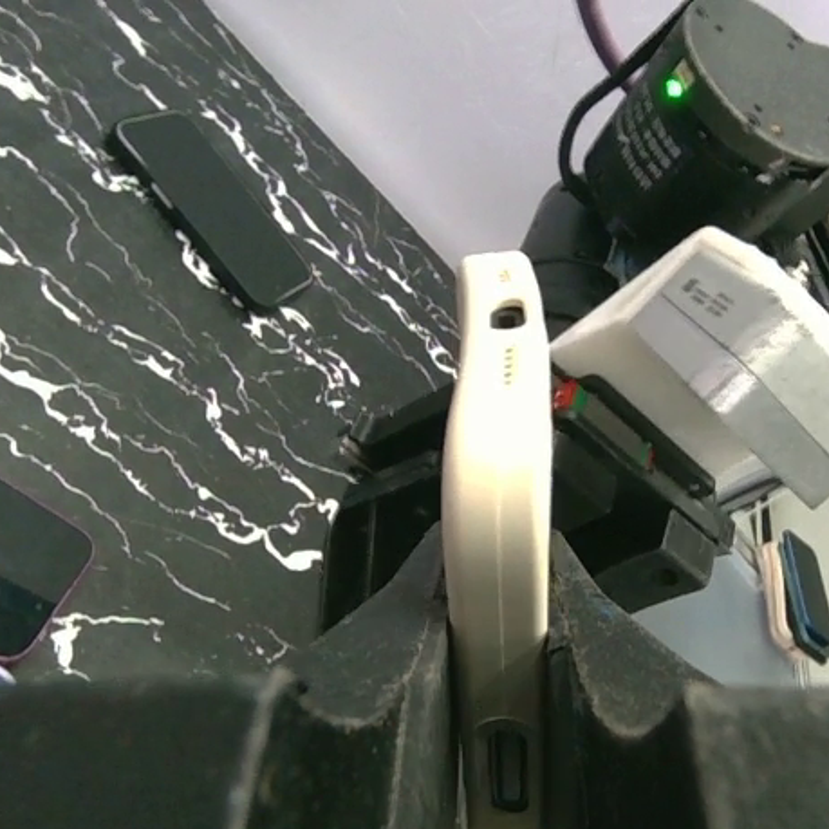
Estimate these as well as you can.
how long is the dark handset at (214,208)
(Unit: cm) 15.1 cm.
